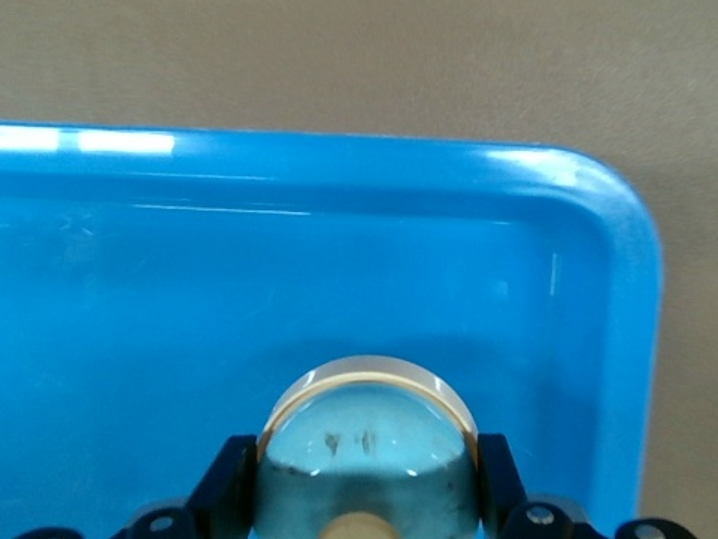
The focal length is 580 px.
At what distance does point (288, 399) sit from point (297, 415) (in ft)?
0.034

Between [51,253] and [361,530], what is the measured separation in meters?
0.145

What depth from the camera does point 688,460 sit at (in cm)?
19.7

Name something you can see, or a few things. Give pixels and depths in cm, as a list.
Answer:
- bell [366, 478]: 13.1 cm

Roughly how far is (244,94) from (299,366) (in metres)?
0.093

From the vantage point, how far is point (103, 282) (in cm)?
20.4

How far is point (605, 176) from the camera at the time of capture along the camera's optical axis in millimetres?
154

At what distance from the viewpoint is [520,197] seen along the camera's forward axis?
15.9cm

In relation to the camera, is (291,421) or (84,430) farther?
(84,430)

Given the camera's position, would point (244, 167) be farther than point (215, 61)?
No

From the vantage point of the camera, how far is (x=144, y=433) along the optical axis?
212 millimetres

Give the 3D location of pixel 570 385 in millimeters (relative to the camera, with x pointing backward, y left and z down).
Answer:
(-179, -67, 37)

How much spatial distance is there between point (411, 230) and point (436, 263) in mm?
14

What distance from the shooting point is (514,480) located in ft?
0.424

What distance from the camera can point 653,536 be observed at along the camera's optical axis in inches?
3.95

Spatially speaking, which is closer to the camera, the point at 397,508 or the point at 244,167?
the point at 397,508

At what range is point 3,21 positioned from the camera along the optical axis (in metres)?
0.194

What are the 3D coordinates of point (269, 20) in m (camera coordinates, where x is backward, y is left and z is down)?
(-0.186, 0.029, -0.081)
